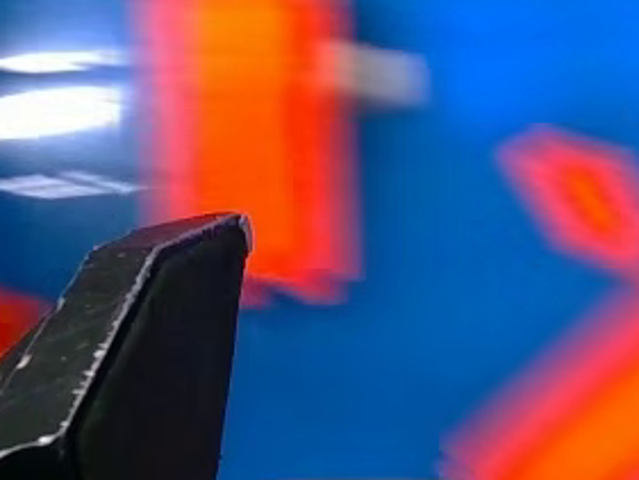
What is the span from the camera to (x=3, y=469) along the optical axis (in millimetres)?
61

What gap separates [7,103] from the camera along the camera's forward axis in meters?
0.21

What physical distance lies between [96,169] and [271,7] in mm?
54

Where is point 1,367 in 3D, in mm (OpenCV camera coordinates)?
(-23, 9, 69)

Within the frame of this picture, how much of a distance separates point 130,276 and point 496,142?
138 mm

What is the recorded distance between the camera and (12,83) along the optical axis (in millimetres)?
206

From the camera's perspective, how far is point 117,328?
7.0cm

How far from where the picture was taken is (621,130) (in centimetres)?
19.9

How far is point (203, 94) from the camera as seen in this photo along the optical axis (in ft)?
0.59

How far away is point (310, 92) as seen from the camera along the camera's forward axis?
17.9 centimetres

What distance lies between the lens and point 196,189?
0.18m

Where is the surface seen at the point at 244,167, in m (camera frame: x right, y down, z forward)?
(-0.014, -0.014, 0.178)

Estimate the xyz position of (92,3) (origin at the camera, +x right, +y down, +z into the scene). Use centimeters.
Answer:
(-4.9, -5.2, 20.7)

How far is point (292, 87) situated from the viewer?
0.18 m
